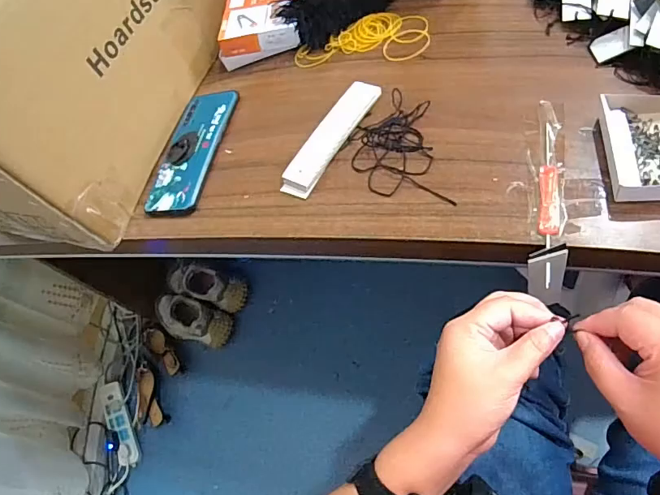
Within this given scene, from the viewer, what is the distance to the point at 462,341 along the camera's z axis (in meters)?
0.304

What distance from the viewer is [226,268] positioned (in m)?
1.336

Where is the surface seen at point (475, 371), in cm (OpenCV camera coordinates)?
(8.8, 7.6, 29.1)

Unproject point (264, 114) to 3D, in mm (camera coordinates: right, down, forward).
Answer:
(-77, -148, 545)

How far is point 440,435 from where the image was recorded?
0.292m

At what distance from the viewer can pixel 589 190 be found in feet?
1.220

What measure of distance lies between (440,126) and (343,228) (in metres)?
0.131

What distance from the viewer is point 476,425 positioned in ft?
0.925

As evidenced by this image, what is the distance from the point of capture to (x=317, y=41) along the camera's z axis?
0.557 metres

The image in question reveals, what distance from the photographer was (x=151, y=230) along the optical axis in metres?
0.530

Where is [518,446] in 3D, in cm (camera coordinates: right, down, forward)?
(19.0, 20.6, 46.2)

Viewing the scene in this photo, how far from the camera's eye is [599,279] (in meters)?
0.869

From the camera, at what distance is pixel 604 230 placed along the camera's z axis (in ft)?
1.168
